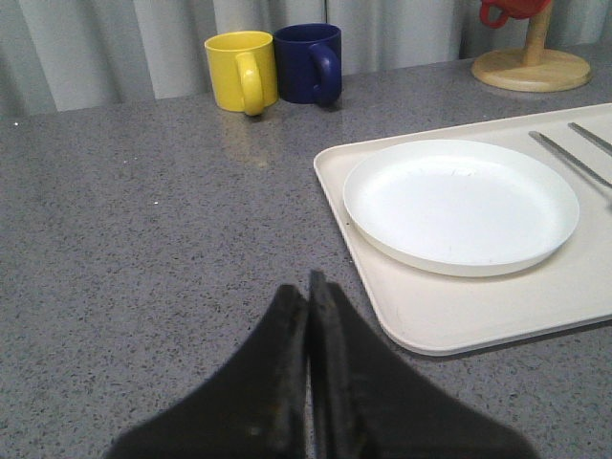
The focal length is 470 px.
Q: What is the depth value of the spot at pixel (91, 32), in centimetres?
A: 63.1
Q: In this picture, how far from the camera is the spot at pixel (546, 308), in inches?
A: 12.3
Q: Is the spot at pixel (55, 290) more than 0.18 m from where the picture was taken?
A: yep
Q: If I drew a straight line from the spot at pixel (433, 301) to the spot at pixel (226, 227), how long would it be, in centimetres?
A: 18.7
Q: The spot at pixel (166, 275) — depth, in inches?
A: 14.3
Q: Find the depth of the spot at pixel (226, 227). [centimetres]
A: 41.1
